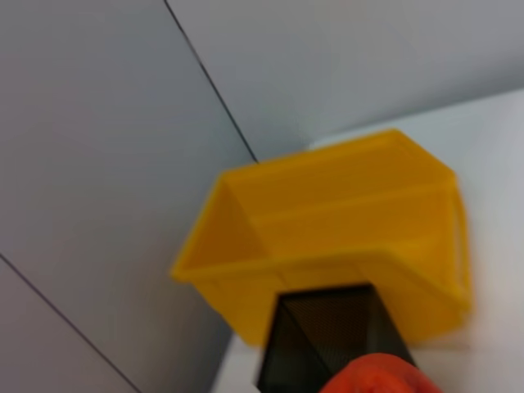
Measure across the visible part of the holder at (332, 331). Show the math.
Real span ≈ 8.7 cm
Edge pixels: (266, 347), (397, 331)
Apparent span = √((397 - 266)² + (347 - 331)²) = 132 px
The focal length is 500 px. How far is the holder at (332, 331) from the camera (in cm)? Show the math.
Depth = focal length · real span / apparent span = 500 · 8.7 / 132 = 33.0 cm
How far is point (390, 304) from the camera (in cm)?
37.0
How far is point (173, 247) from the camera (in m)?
0.539
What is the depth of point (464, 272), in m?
0.382
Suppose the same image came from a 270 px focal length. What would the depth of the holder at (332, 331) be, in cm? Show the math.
Depth = focal length · real span / apparent span = 270 · 8.7 / 132 = 17.8 cm
